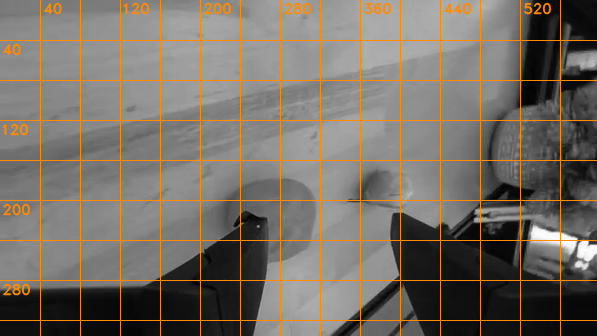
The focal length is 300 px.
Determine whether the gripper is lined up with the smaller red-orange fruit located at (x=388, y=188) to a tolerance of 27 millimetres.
No

